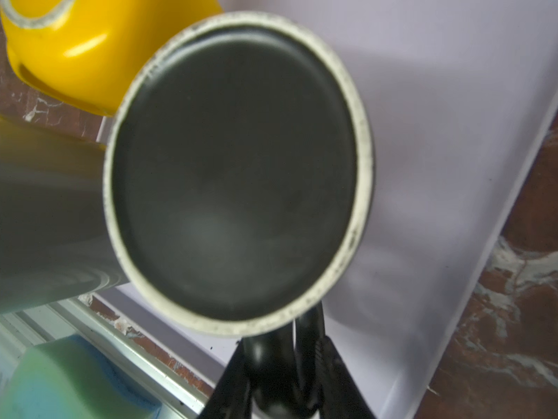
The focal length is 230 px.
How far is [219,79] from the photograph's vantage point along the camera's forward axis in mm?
65

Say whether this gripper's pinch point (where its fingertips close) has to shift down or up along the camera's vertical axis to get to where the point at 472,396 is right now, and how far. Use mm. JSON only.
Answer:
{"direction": "down", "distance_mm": 42}

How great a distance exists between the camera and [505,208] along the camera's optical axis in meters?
0.111

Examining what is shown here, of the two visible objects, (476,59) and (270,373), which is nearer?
(270,373)

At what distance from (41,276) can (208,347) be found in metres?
0.112

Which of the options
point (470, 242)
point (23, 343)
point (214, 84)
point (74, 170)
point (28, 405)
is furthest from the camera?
point (23, 343)

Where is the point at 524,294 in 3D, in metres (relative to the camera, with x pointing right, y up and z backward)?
(0.126, -0.041, -0.118)

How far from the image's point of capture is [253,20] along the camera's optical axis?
0.206 ft

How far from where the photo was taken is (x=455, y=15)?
13.0 centimetres

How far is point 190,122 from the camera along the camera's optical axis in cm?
6.6

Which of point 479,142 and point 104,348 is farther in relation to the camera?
point 104,348

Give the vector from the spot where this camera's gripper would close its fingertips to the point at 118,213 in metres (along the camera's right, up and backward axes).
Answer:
(-0.045, 0.050, 0.028)

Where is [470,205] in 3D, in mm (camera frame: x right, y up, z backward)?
(102, 2, -123)

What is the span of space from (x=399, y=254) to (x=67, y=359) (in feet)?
0.825

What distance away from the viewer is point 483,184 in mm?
122

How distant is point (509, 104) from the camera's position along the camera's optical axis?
0.395 feet

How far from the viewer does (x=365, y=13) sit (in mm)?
145

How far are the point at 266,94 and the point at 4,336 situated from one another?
14.03 inches

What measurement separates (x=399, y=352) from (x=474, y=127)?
0.122 metres

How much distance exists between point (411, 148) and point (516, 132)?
0.048m

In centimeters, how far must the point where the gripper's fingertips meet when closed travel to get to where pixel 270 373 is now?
2.2

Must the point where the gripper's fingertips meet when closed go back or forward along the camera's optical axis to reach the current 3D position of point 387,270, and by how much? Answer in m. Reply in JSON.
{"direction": "forward", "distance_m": 0.041}

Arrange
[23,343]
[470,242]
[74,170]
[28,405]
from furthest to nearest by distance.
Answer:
[23,343], [28,405], [470,242], [74,170]

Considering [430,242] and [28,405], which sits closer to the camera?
[430,242]

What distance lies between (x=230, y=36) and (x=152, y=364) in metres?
0.220

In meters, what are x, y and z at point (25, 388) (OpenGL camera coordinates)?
(-0.191, -0.126, -0.179)

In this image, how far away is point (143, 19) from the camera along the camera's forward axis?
0.278ft
